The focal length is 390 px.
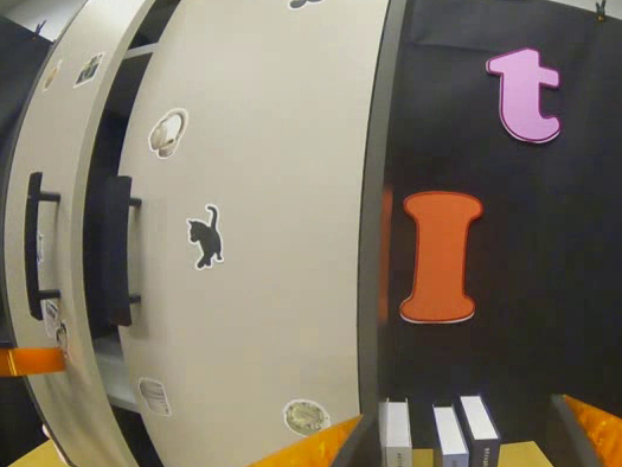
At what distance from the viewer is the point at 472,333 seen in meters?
0.668

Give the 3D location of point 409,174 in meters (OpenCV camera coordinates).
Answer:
(0.190, -0.133, 0.720)

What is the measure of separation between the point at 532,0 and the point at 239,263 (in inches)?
39.96

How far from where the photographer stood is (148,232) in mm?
336

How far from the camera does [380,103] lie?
0.985ft

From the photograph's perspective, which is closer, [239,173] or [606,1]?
[239,173]

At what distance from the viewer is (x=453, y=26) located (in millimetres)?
737

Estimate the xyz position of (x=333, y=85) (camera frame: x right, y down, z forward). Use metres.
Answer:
(0.010, -0.144, 0.307)

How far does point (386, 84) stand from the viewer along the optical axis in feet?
0.985

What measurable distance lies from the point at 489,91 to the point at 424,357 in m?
0.659

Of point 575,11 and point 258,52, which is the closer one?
point 258,52

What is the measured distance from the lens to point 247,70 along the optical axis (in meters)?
0.324

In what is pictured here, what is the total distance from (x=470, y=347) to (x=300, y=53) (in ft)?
2.155

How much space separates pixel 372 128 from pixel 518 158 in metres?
0.531

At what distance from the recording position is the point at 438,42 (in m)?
0.740

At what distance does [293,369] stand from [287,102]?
0.256m

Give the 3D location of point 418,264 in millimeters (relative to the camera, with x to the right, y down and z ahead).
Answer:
(202, 67, 685)

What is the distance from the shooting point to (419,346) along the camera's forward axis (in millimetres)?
688

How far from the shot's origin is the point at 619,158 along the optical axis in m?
0.612

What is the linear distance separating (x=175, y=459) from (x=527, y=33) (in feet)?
3.719

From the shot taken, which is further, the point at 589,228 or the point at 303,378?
the point at 589,228
